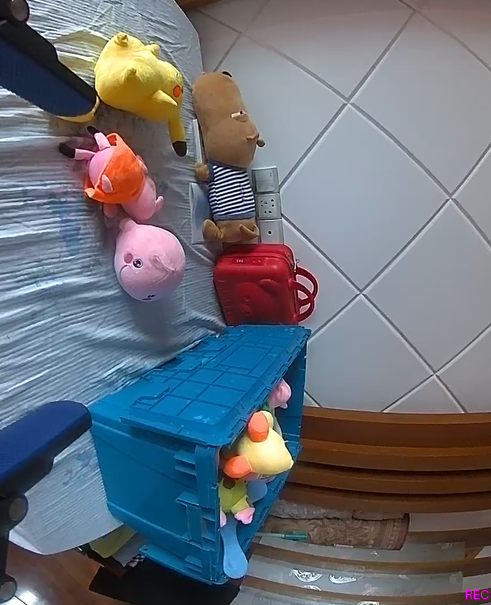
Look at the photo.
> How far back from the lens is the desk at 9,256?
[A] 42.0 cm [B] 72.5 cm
A
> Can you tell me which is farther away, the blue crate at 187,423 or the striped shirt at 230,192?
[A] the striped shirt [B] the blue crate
A
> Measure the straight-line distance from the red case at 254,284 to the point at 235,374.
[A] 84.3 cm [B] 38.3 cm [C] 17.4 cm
B
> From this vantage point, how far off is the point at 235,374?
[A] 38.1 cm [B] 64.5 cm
B
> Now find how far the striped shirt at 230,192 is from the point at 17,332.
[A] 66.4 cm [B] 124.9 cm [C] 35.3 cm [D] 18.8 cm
A
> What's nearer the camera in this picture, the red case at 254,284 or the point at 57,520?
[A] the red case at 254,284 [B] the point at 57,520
B
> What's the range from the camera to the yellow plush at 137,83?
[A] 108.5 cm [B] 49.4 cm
B
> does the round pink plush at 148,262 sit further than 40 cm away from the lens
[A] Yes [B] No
A
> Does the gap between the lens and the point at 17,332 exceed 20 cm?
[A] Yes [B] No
A
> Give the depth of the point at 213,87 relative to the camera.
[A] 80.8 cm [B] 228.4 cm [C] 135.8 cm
A
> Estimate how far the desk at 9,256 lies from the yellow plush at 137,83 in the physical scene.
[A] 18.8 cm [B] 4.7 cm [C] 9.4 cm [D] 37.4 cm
D
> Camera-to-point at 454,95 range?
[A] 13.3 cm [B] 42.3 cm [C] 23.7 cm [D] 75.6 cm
D
